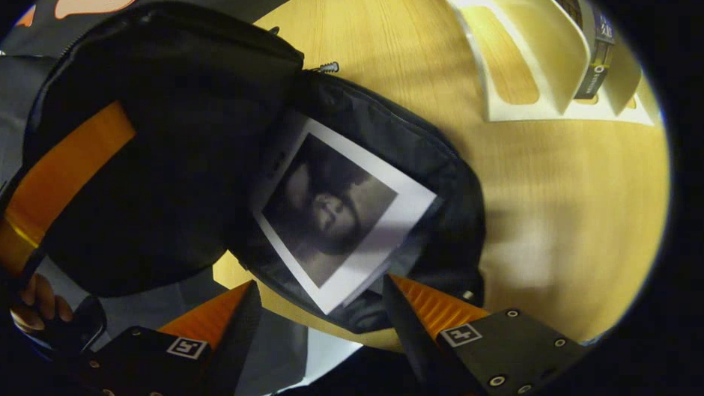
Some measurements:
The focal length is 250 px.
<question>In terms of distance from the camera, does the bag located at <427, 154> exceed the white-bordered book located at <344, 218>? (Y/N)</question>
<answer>N</answer>
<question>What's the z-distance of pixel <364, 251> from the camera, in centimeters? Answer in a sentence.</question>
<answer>Pixel <364, 251> appears at a camera distance of 24.3 centimeters.</answer>
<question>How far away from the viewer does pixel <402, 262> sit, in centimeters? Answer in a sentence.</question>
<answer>Seen from the camera, pixel <402, 262> lies at a depth of 23.0 centimeters.</answer>
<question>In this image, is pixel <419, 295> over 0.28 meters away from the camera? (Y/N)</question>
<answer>N</answer>
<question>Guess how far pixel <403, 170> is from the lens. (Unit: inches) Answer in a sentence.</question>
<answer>In this image, the depth of pixel <403, 170> is roughly 8.9 inches.</answer>
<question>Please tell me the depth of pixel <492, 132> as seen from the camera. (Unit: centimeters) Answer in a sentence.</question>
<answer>In this image, the depth of pixel <492, 132> is roughly 20.9 centimeters.</answer>
